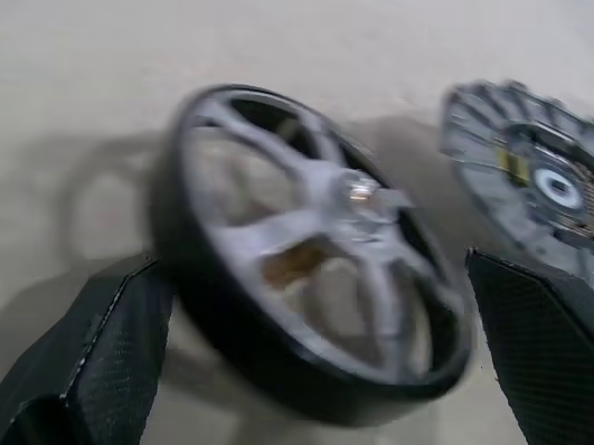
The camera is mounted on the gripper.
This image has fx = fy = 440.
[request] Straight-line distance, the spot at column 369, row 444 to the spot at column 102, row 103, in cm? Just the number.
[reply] 11.5
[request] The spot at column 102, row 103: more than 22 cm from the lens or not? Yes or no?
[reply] No.
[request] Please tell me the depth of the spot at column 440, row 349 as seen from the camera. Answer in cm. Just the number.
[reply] 9.9
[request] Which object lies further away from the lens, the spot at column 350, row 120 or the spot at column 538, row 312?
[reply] spot at column 350, row 120
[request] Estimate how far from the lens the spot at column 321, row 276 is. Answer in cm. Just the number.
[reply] 11.9
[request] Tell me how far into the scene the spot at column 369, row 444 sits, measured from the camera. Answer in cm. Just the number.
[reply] 9.4
